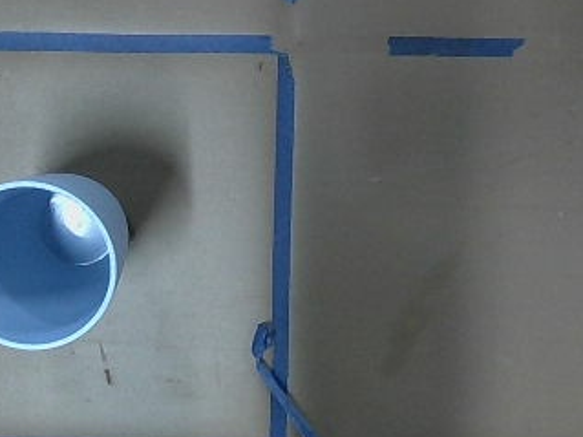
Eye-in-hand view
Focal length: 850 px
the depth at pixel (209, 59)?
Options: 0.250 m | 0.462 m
0.462 m
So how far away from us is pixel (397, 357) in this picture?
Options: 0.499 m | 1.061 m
0.499 m
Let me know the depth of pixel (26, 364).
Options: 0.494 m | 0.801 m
0.494 m
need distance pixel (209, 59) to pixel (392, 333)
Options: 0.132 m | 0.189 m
0.189 m
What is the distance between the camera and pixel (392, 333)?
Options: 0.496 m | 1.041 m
0.496 m
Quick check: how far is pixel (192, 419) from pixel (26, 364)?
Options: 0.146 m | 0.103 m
0.103 m
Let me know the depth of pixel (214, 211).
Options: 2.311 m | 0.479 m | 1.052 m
0.479 m
